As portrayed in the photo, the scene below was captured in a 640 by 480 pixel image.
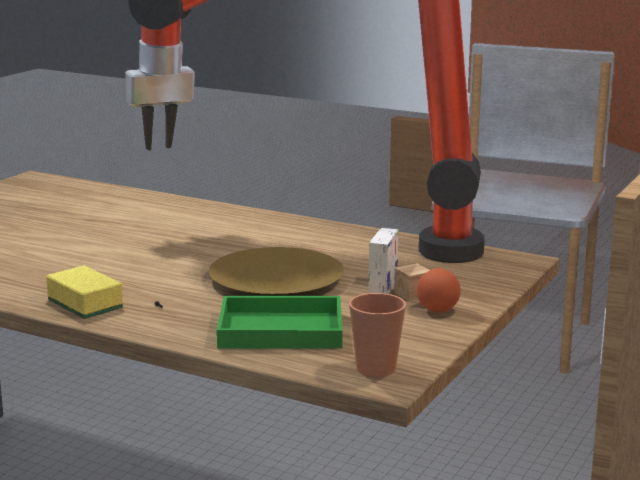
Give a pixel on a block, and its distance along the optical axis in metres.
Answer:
[408,280], 1.806 metres

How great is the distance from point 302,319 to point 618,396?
54.9 centimetres

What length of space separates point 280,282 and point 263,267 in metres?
0.08

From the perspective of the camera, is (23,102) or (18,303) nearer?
(18,303)

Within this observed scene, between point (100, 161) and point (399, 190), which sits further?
point (100, 161)

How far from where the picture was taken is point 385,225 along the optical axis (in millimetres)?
4580

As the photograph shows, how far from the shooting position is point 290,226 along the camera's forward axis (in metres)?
2.17

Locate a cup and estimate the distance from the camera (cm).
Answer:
[376, 332], 152.6 cm

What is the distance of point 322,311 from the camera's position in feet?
5.77

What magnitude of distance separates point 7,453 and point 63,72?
513.2cm

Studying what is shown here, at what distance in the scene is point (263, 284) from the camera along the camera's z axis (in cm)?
187.0

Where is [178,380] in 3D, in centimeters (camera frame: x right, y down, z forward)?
(-39.5, 39.2, 324.6)

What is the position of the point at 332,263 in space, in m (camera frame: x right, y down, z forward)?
(0.021, 0.039, 1.932)

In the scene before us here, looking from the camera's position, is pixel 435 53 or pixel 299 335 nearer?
pixel 299 335

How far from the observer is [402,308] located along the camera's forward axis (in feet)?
5.03

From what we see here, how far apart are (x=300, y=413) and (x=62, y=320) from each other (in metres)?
1.41

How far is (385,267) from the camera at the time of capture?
181.0 cm

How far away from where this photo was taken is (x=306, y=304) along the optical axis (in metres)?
1.76

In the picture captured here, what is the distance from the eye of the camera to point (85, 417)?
119.46 inches
